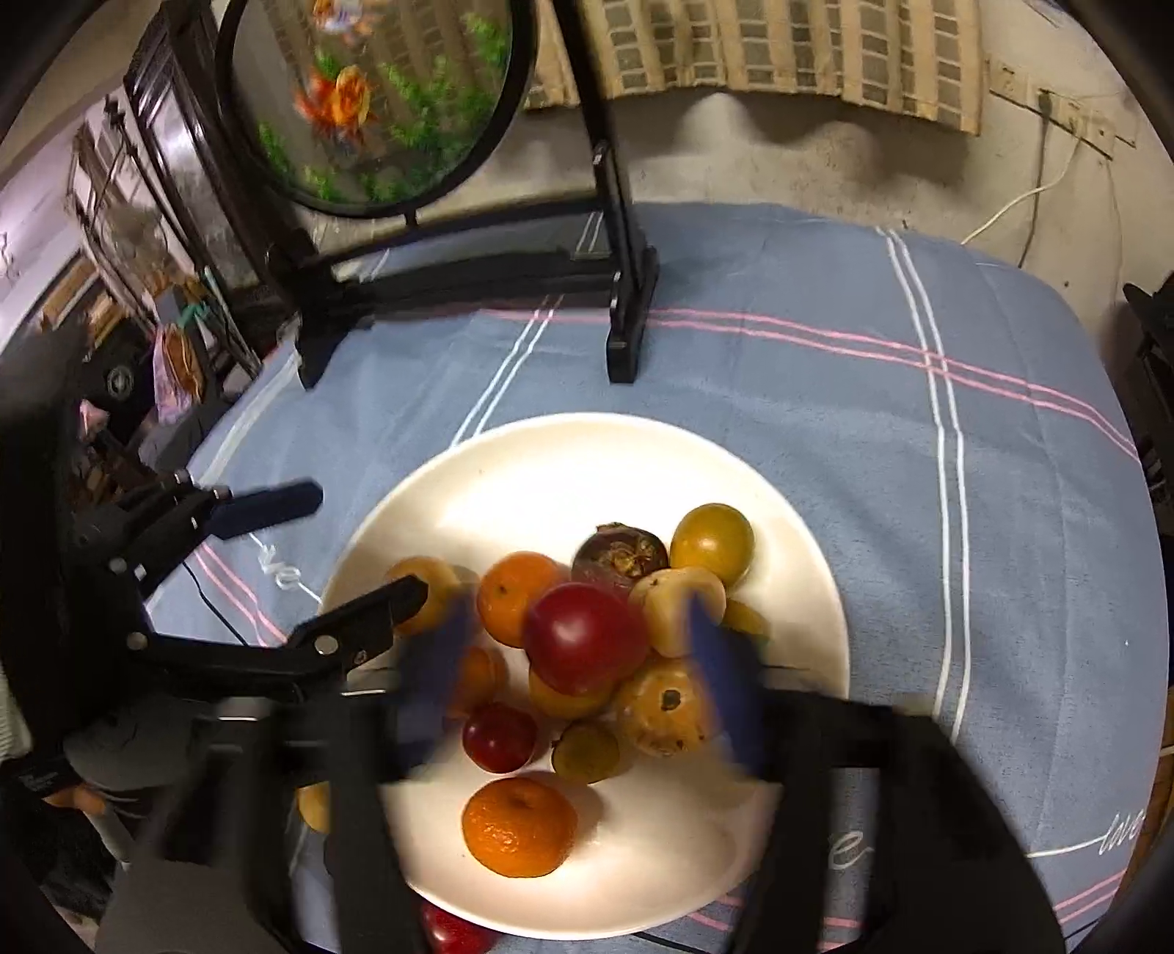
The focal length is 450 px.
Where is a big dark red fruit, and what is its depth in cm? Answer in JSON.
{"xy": [585, 641], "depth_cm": 13.6}
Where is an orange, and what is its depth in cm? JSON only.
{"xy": [519, 826], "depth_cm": 12.5}
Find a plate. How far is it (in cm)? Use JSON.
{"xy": [670, 833], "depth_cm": 14.1}
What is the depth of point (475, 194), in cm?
94.7
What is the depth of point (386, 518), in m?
0.237
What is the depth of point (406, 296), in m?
0.378
